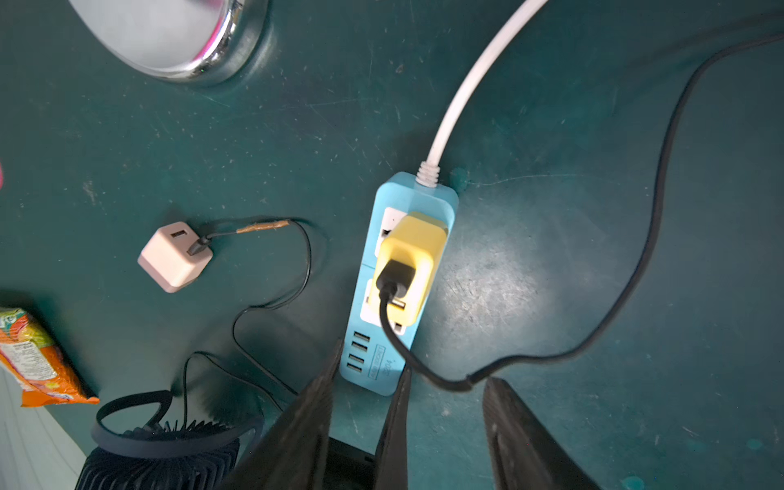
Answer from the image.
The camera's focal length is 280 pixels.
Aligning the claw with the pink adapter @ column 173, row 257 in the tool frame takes 19.2 centimetres left and 2.8 centimetres down.
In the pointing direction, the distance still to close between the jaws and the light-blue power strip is 8.6 centimetres.
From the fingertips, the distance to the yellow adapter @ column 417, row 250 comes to 5.8 centimetres.
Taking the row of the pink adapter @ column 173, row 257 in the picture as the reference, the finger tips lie below it.
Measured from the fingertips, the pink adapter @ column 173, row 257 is 23.8 centimetres away.
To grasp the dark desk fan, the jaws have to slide left.
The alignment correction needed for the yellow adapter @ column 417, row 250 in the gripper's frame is 0.9 centimetres right and 2.6 centimetres up.
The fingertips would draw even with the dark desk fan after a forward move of 7.1 centimetres.
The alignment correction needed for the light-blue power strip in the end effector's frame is 0.4 centimetres right and 4.0 centimetres up.
